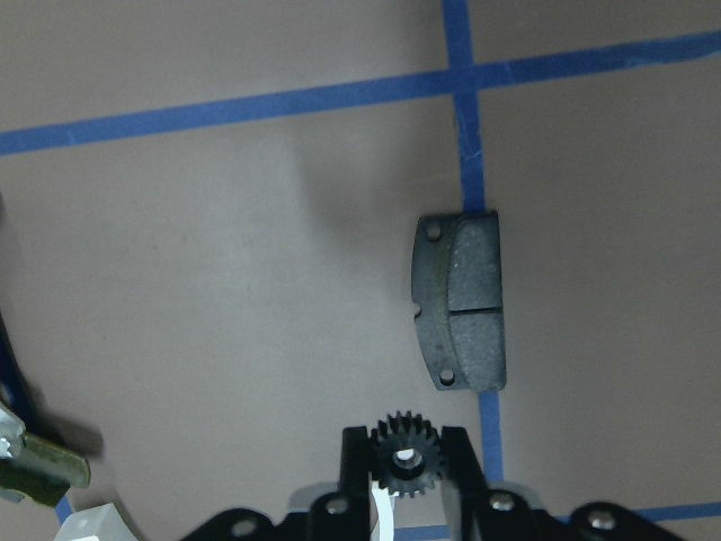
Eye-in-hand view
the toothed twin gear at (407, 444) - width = 1.9 centimeters
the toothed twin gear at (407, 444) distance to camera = 15.1 centimeters
